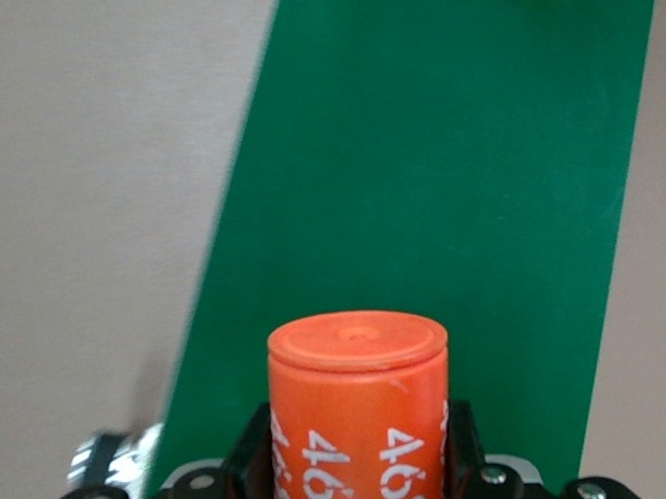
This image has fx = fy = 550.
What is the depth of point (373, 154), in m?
0.20
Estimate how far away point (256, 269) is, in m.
0.19
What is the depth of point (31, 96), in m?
0.24
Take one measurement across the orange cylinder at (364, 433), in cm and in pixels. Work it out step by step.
Physical size ≈ 4.2 cm
Opposite edges: (271, 433), (446, 433)
Apparent size = 446 - 271 = 175 px
